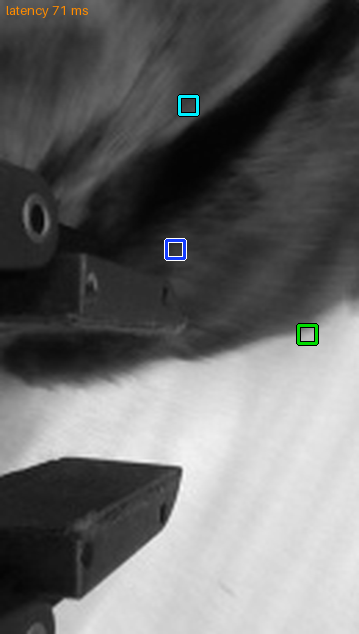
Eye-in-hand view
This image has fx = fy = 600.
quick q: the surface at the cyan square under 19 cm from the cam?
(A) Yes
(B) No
A
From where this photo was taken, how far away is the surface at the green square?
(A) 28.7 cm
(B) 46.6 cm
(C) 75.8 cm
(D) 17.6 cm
D
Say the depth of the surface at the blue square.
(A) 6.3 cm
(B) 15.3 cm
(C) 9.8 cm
C
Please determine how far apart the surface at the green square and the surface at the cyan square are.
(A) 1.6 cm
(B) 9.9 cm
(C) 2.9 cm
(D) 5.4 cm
B
